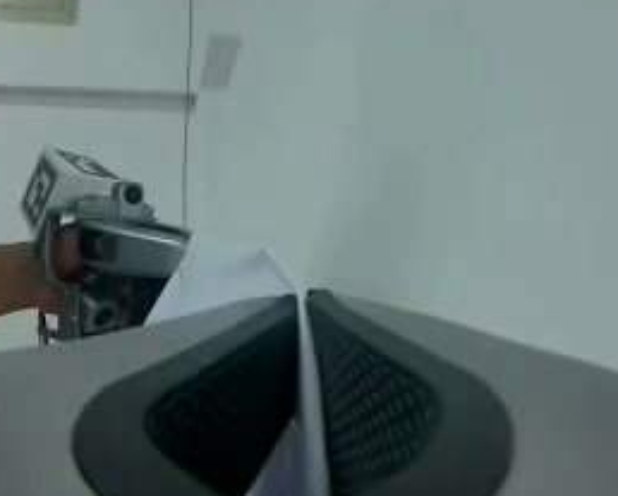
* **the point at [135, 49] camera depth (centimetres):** 92.4
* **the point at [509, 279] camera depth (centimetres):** 41.6
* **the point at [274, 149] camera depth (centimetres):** 83.1
